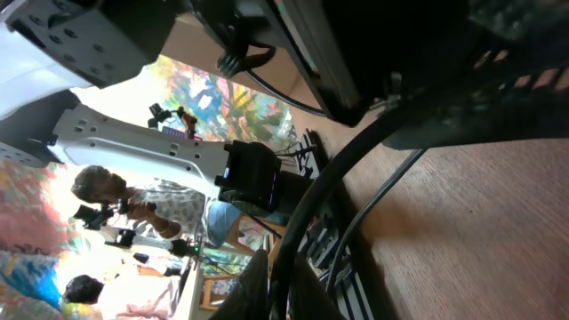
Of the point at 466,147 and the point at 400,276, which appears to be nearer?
the point at 466,147

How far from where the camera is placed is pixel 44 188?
3.621 metres

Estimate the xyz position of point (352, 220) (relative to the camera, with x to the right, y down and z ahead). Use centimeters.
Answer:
(9.0, 7.8, 36.9)

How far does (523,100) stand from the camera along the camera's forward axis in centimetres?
7.7

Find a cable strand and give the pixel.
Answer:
(331, 181)

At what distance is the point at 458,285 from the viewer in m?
0.217

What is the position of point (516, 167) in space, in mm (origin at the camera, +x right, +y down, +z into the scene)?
(167, 6, 203)

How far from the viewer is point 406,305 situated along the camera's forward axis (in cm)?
25.6

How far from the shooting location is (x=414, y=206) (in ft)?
0.924

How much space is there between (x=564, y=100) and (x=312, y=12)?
68mm

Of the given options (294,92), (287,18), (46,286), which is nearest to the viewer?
(287,18)

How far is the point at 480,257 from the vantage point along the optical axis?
0.208m

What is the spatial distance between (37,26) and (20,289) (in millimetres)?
5135

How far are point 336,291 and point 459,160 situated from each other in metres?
0.193

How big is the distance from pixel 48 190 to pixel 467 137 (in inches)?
184.39

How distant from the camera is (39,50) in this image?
0.162m

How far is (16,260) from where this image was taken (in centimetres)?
383.6

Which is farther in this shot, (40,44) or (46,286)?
(46,286)
